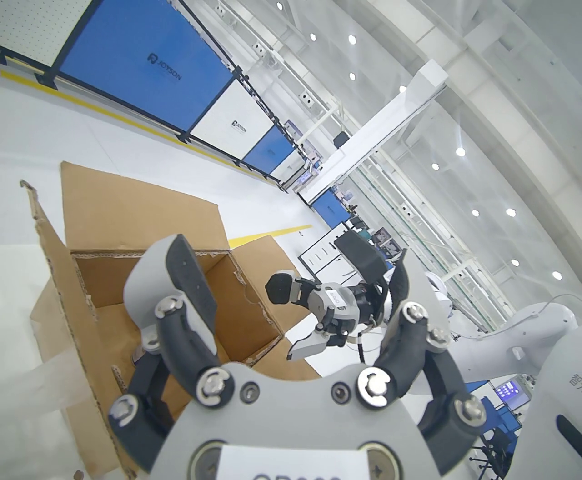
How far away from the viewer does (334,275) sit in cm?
320.7

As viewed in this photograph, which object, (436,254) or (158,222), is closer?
(158,222)

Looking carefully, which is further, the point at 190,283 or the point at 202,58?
the point at 202,58

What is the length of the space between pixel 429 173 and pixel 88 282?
7738 millimetres

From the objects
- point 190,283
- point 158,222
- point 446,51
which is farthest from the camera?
point 446,51

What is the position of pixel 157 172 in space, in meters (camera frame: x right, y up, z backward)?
(-1.201, 0.590, -1.850)

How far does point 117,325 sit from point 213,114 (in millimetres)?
3030

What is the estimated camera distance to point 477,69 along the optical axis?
4.05m

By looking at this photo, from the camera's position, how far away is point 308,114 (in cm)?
632.0

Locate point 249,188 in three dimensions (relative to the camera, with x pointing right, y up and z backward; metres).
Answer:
(-0.755, 0.868, -3.603)

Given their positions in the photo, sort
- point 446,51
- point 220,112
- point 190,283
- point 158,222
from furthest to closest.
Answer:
point 446,51, point 220,112, point 158,222, point 190,283

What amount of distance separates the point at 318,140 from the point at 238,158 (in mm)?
3629

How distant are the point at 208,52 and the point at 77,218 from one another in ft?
8.63

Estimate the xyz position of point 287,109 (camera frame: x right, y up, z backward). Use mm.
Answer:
(-237, 3895, -6372)

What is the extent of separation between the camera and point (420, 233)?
22.180 ft

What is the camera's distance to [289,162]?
501.2 centimetres

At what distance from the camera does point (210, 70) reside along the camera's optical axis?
221.7 centimetres

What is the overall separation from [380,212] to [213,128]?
573.9cm

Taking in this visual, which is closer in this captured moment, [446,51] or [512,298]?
[446,51]

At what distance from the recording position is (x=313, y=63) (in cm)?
623.4

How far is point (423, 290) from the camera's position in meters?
0.10

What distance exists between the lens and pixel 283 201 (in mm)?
4824

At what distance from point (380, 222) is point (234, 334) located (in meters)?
7.27
